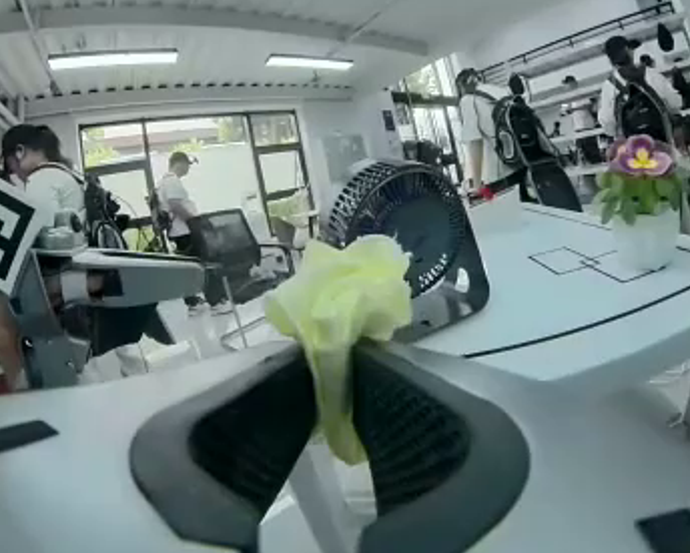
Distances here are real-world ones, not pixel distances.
- the spot at pixel <193, 17> distance from the spot at pixel <295, 7>: 1.01 m
- the spot at pixel <243, 243> to the spot at pixel <255, 15> straight line: 2.24 m
- more remote of the spot at pixel <255, 15> and the spot at pixel <97, 149>: The spot at pixel <97, 149>
- the spot at pixel <295, 7> camera distance: 2.14 m
- depth of the spot at pixel <193, 17>: 1.81 m
